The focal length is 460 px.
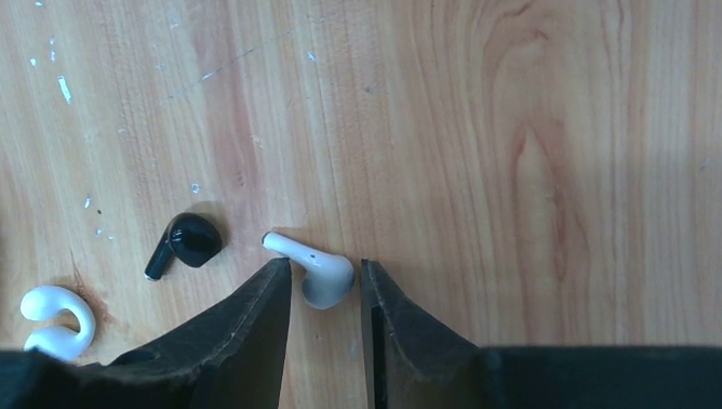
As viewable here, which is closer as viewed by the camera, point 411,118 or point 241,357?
point 241,357

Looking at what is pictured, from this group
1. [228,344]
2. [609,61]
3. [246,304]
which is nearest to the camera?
[228,344]

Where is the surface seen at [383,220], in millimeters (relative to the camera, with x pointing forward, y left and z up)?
(148, -7, -5)

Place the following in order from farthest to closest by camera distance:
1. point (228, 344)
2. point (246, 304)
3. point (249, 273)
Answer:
point (249, 273), point (246, 304), point (228, 344)

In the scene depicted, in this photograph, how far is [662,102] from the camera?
13.5 cm

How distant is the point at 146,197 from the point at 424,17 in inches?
4.16

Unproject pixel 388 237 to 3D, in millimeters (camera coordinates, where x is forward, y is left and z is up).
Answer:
(149, -9, -11)

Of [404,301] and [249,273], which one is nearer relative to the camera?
[404,301]

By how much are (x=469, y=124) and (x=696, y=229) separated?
74mm

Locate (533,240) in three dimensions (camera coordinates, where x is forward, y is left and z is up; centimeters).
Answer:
(14.5, -5.3, -1.1)

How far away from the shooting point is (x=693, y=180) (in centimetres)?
13.8

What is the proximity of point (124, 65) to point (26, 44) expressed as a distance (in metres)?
0.035

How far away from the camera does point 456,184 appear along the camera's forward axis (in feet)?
0.473

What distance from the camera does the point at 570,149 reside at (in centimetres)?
13.9

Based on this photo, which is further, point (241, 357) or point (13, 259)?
point (13, 259)

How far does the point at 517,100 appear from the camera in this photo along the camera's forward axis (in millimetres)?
138

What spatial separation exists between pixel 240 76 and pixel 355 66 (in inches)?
1.41

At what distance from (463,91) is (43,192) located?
0.145 m

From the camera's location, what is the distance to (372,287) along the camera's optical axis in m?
0.116

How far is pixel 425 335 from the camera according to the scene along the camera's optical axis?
0.084 meters

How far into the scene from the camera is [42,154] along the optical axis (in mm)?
154

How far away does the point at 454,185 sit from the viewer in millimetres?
144
